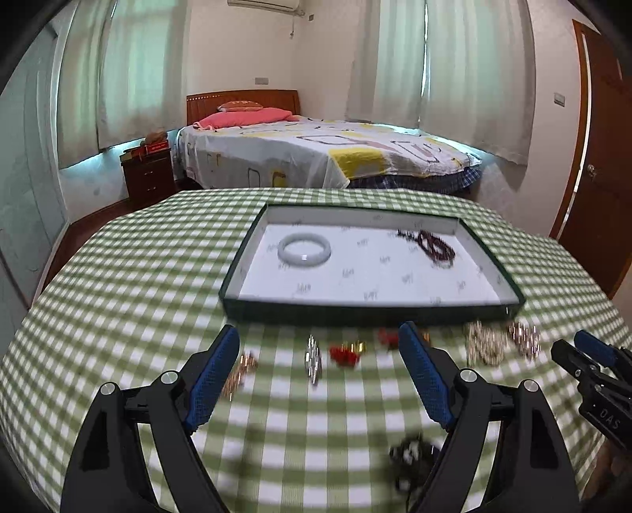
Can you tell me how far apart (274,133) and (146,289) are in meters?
0.880

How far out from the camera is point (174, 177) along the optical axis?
6.296ft

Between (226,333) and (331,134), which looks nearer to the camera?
(226,333)

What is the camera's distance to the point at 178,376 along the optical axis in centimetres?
6.8

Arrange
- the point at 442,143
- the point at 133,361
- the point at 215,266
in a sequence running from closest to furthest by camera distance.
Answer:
the point at 133,361 → the point at 215,266 → the point at 442,143

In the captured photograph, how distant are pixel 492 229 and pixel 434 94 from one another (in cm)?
156.7

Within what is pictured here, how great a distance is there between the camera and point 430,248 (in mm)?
330

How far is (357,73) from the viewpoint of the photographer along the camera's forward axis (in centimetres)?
169.5

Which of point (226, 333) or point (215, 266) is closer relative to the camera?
point (226, 333)

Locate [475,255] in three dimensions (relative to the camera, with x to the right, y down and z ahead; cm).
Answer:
(23.8, -1.3, 31.5)

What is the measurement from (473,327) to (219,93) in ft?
8.850

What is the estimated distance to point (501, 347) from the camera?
18.0cm

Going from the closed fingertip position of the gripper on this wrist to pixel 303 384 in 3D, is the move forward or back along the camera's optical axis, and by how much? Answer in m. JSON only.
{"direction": "forward", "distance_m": 0.042}

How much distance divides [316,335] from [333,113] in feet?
8.553

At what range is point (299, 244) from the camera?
0.332 m

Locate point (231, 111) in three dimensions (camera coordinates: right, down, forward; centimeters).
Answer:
(-79.4, -137.5, 176.5)

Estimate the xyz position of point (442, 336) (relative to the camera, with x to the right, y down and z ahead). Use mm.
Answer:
(123, 71, 212)

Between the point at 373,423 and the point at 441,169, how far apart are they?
46.63 inches

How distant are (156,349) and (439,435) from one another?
253mm

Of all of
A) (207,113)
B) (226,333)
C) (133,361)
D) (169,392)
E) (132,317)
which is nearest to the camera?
(169,392)

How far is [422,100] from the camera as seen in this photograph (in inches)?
57.76

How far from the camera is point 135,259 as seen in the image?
0.961 feet

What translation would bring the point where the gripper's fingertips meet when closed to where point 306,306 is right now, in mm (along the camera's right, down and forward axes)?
(-10, 0, 68)

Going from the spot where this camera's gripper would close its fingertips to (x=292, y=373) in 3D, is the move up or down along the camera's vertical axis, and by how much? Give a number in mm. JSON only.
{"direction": "down", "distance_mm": 53}

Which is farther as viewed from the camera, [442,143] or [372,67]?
[372,67]

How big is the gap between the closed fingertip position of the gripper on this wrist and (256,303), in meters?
0.087

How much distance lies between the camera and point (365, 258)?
311 mm
